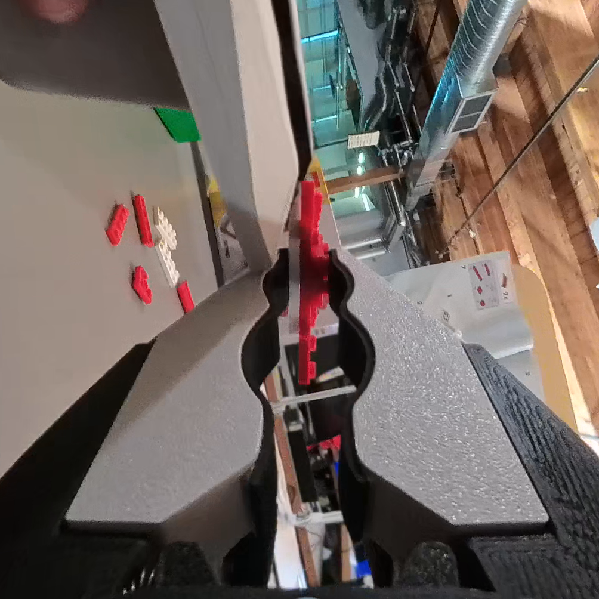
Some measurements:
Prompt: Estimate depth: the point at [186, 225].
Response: About 435 millimetres

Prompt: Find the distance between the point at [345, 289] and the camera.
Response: About 114 millimetres

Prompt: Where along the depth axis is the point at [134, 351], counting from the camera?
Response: About 96 millimetres

